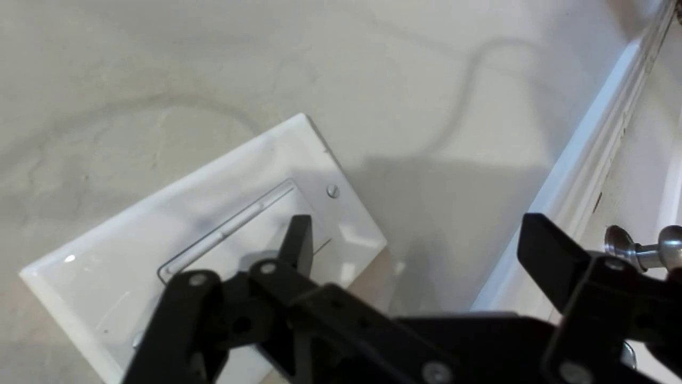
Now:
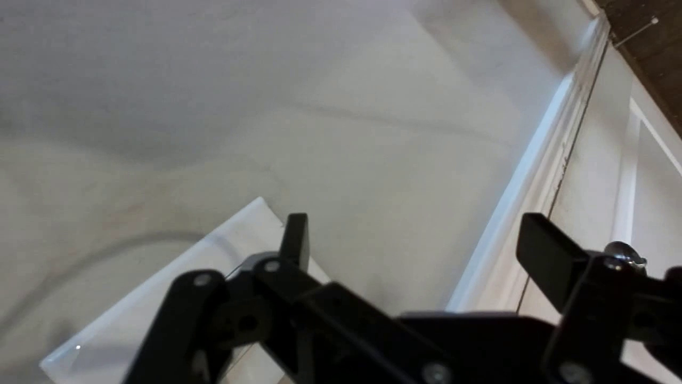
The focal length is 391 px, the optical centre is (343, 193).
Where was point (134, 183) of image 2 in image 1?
[153, 70]
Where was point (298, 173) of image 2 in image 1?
[346, 93]
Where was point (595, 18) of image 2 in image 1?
out of view
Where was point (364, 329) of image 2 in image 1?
on the gripper
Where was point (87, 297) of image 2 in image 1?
[86, 200]
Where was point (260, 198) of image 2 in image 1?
[301, 115]
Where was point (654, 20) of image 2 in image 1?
out of view
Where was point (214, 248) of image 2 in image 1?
[244, 165]
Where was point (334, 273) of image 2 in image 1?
[380, 218]
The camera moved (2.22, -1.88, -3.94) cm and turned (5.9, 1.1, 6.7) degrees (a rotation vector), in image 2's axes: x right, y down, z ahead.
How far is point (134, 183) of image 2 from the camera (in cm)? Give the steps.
Match in image 1: (153, 70)
Lens distortion: small
Without the rotation = (153, 70) rotated by (-5.9, -1.1, -6.7) degrees = (138, 135)
Disparity in y = 135 − 183 = -48 px
Pixels from centre = 135 − 193 = -58 px
Depth = (focal length × move down − pixels from centre × move ahead) ÷ disparity = (391 × (-1.88) − (-58) × (-3.94)) ÷ (-48) = (-735.08 − 228.52) ÷ (-48) = -963.6 ÷ (-48) = 20.1 cm
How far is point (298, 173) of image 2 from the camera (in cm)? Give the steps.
Match in image 1: (346, 93)
Lens distortion: small
Without the rotation = (346, 93) rotated by (-5.9, -1.1, -6.7) degrees = (329, 136)
Disparity in y = 136 − 173 = -37 px
Pixels from centre = 136 − 193 = -57 px
Depth = (focal length × move down − pixels from centre × move ahead) ÷ disparity = (391 × (-1.88) − (-57) × (-3.94)) ÷ (-37) = (-735.08 − 224.58) ÷ (-37) = -959.66 ÷ (-37) = 25.9 cm
